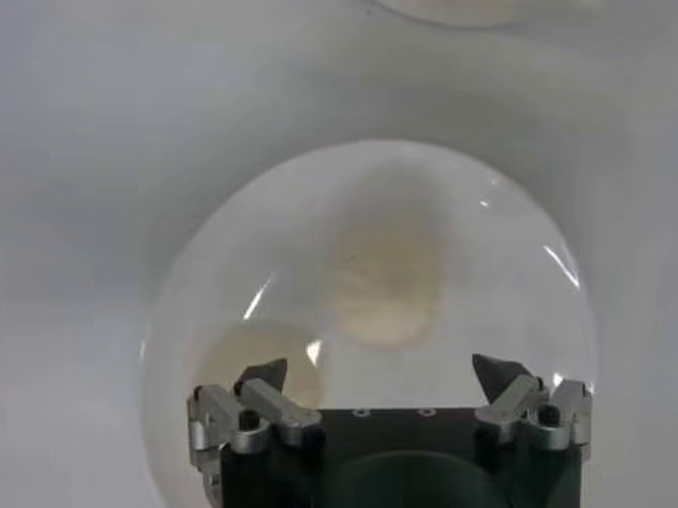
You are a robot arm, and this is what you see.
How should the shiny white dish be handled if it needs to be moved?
Grip it gently by the rim and keep it level so nothing slides off.

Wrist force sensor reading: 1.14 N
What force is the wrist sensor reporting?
The wrist sensor is reporting a force of 1.14 N.

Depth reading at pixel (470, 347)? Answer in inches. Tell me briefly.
12.8 inches.

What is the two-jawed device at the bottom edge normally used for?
It is used to grasp, hold and release objects.

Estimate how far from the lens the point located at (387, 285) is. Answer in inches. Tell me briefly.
Depth: 12.3 inches.

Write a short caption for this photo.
Gripper above pale lumps on a white plate

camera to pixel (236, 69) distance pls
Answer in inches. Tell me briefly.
Maybe 11.5 inches.

